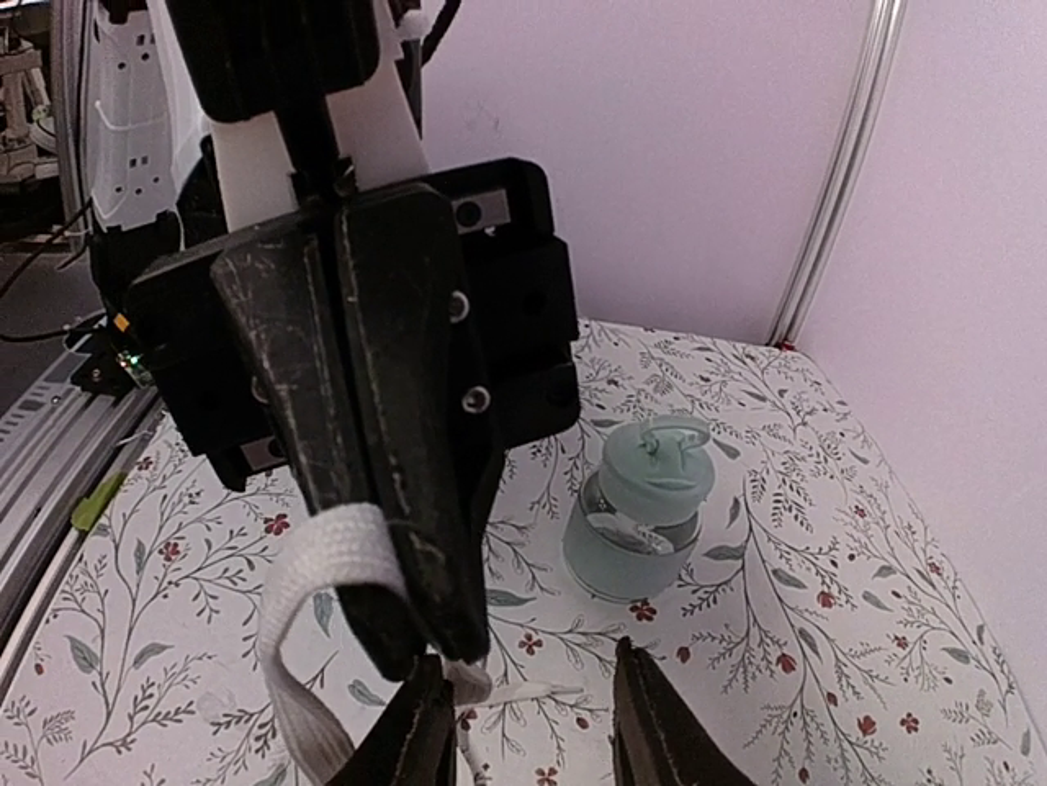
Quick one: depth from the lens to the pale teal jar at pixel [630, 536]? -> 301mm
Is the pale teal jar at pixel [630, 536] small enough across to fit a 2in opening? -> nope
